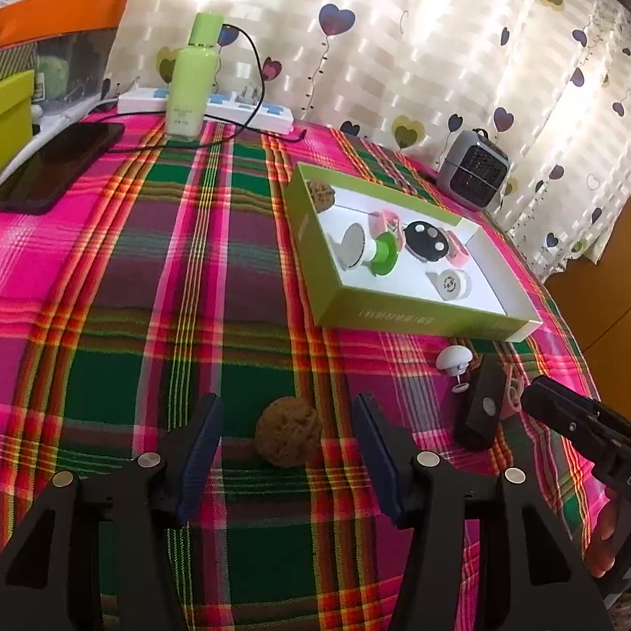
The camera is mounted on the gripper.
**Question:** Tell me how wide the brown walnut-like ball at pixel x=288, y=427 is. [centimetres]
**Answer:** Looks like 2.7 cm.

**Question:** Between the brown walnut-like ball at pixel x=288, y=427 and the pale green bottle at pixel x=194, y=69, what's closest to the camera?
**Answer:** The closer one is the brown walnut-like ball.

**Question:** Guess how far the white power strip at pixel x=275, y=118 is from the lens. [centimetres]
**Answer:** About 35.8 cm from the camera.

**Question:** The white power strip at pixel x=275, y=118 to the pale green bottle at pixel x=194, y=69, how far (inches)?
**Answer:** Just about 6.3 in.

